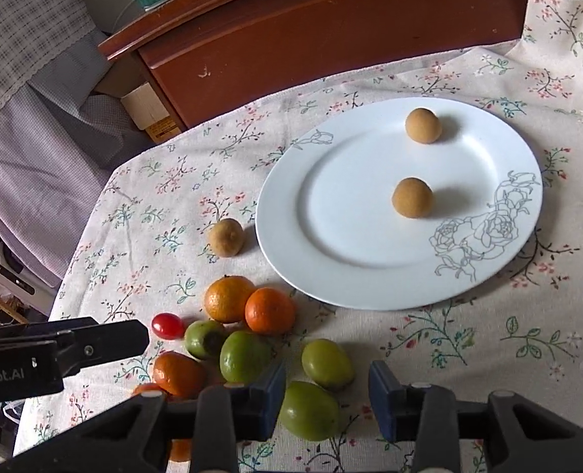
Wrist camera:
If I'm looking through this camera, how far away is the spot at (335, 107) (cm)? Answer in a sentence.
Answer:
The spot at (335, 107) lies at roughly 35.2 cm from the camera.
Can you tell me which is farther away, the spot at (29, 113) or the spot at (278, 243)? Answer in a sentence.
Answer:
Between the spot at (278, 243) and the spot at (29, 113), the one that lies farther from the camera is the spot at (29, 113).
Determine the additional camera distance of the spot at (508, 26) over the spot at (562, 223). Report lengths in cm. Answer in a sentence.
Answer:
The depth gap between the spot at (562, 223) and the farther spot at (508, 26) is 11.3 cm.
Camera distance of the spot at (231, 180) (cm)? Answer in a sentence.
Answer:
The image puts the spot at (231, 180) at a depth of 35.3 cm.
If I'm looking through this camera, how far away is the spot at (100, 236) (cm)? Answer in a sentence.
Answer:
The z-distance from the camera to the spot at (100, 236) is 39.6 cm.
distance the spot at (562, 223) and the spot at (278, 243)
Report lengths in cm. Answer in a sentence.
Answer:
The direct distance between the spot at (562, 223) and the spot at (278, 243) works out to 19.0 cm.
